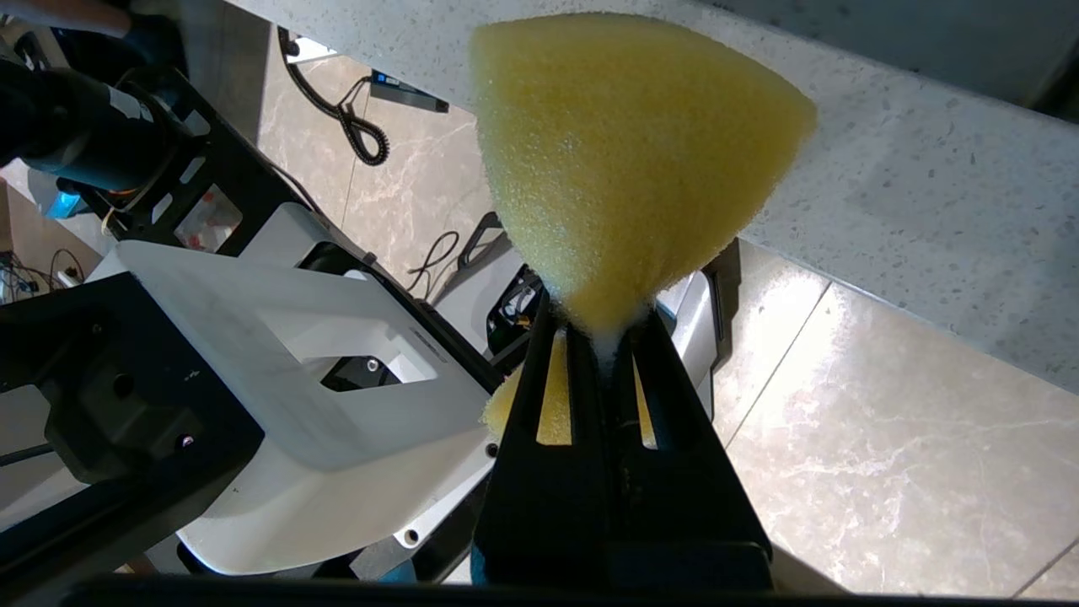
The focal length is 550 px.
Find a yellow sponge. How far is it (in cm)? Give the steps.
Pixel: (642, 125)
Edges: (501, 220), (717, 43)
Apparent size = sqrt((717 - 501)^2 + (220 - 43)^2) = 279 px
Physical size ≈ 4.9 cm
Depth = focal length * physical size / apparent size = 550 * 4.9 / 279 = 9.7 cm
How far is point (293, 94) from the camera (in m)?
1.713
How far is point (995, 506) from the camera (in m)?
1.063
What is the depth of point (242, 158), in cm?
52.3
